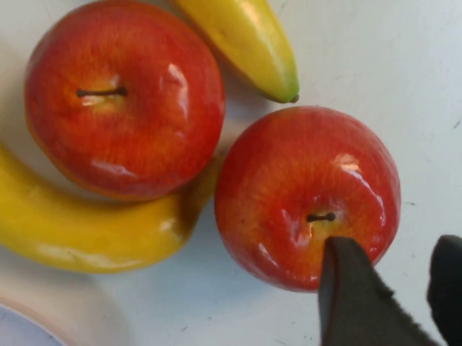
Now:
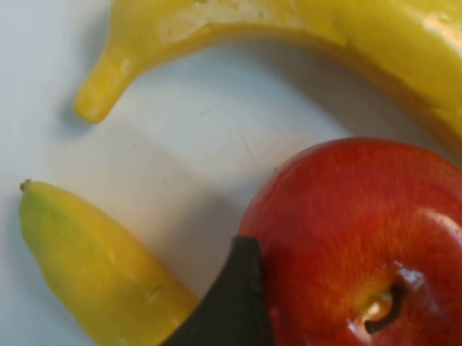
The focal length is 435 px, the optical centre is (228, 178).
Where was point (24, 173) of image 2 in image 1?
out of view
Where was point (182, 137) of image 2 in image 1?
[22, 19]
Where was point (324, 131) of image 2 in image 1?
hidden
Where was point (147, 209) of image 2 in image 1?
out of view
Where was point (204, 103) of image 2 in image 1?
out of view
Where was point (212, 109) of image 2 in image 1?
out of view
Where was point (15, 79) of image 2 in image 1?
out of view
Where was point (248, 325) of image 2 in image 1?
on the gripper
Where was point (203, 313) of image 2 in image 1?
on the gripper
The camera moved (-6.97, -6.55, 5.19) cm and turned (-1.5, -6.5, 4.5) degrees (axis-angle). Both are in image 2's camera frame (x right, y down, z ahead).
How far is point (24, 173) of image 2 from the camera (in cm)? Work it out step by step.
In image 1: out of view, so can't triangulate
Depth ≈ 20.6 cm
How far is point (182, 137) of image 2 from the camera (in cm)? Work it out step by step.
In image 1: (22, 19)
Lens distortion: small
Without the rotation = (22, 19) rotated by (1.5, 6.5, -4.5) degrees = (66, 28)
Shift in x = 66 − 182 = -116 px
Pixels from centre = 66 − 228 = -162 px
Depth = (focal length × move right − pixels from centre × move ahead) / shift = (435 × (-6.97) − (-162) × 5.19) / (-116) = (-3031.95 − (-840.78)) / (-116) = -2191.17 / (-116) = 18.9 cm
